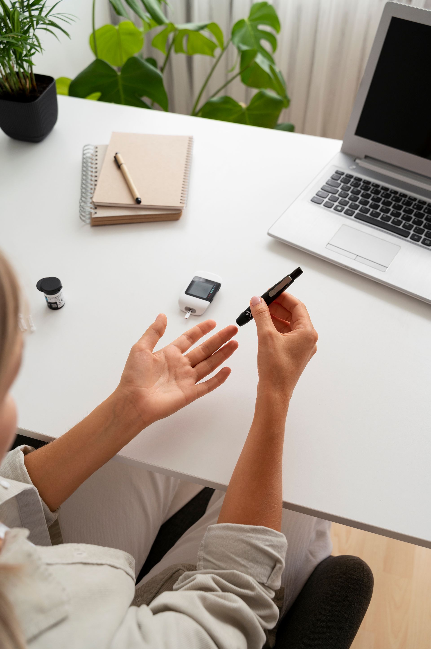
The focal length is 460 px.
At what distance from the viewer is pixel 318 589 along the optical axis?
596 mm

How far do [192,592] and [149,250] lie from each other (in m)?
0.60

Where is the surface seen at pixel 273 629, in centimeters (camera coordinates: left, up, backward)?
(-8, -44, -66)

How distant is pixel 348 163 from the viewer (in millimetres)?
1069

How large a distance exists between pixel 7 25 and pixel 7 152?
27 centimetres

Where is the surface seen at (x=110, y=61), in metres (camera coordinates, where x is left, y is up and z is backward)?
(0.40, 1.00, -1.75)

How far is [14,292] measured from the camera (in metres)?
0.40

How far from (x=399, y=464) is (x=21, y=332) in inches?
20.5

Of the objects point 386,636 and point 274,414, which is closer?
point 274,414

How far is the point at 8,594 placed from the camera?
431mm

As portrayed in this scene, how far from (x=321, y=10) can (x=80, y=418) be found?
1977mm

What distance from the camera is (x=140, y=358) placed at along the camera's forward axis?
0.68 m

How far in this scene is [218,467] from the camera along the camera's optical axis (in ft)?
2.10

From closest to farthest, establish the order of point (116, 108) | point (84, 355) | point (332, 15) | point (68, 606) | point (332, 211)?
point (68, 606) → point (84, 355) → point (332, 211) → point (116, 108) → point (332, 15)

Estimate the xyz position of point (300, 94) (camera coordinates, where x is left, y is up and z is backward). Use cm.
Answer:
(-40, 109, -218)

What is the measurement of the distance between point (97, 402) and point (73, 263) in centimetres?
32

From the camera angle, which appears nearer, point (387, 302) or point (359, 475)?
point (359, 475)

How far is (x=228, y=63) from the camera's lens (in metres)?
2.18

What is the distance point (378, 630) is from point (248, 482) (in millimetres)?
805

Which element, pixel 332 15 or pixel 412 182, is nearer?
pixel 412 182

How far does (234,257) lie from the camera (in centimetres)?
91

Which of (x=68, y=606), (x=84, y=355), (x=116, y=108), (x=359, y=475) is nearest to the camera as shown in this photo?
(x=68, y=606)

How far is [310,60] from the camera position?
80.9 inches
